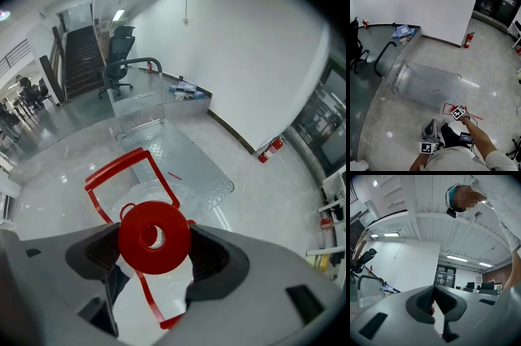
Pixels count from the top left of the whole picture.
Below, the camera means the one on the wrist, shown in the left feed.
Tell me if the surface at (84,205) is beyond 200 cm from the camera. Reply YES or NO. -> NO
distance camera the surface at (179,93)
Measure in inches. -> 49.9 in
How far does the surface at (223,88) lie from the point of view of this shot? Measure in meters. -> 1.218 m
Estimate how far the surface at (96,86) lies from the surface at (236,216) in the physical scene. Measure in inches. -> 134.1 in
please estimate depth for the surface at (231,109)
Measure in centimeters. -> 130.0 cm
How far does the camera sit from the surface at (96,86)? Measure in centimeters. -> 153.7 cm
